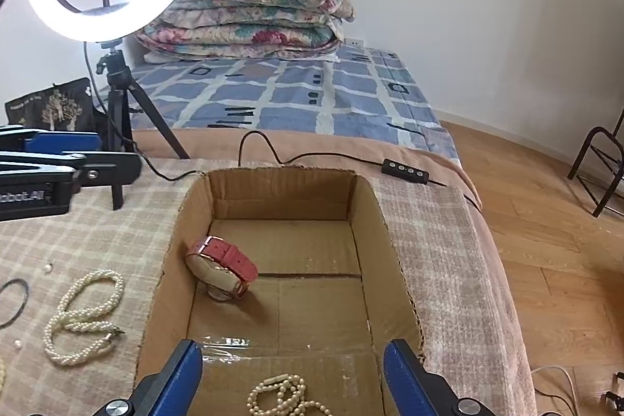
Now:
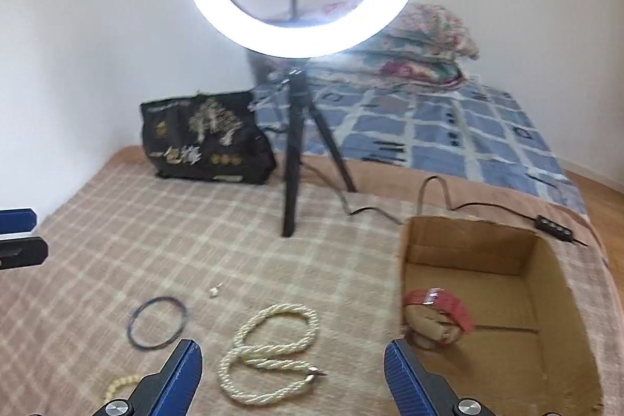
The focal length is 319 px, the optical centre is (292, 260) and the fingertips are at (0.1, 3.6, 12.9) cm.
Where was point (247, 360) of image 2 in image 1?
[66, 326]
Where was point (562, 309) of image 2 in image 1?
[379, 248]
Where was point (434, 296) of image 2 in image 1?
[206, 245]
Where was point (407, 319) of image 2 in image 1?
[194, 271]
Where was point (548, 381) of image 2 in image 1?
[372, 330]
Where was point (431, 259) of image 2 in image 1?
[242, 213]
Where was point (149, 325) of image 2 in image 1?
[2, 306]
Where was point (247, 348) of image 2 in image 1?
[64, 314]
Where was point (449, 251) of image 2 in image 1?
[258, 202]
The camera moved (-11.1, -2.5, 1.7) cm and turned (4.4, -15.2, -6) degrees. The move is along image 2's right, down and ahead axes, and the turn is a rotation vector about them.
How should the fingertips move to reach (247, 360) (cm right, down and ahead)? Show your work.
In image 1: (66, 326)
Lens distortion: too large to triangulate
Depth by eye ≈ 26.9 cm
Right of the camera ≈ -4.0 cm
Down from the camera ≈ 8.8 cm
Offset = (right, down, depth) − fingertips = (-4.0, 8.8, 26.9) − (0.1, 3.6, 12.9) = (-4.1, 5.2, 14.0) cm
Between the fingers? no
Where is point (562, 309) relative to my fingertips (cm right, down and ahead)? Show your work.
In image 1: (379, 248)
Lens distortion: too large to triangulate
Depth by eye ≈ 21.3 cm
Right of the camera ≈ 24.9 cm
Down from the camera ≈ 4.5 cm
Offset = (right, down, depth) − fingertips = (24.9, 4.5, 21.3) − (0.1, 3.6, 12.9) = (24.8, 0.9, 8.4) cm
Between the fingers? no
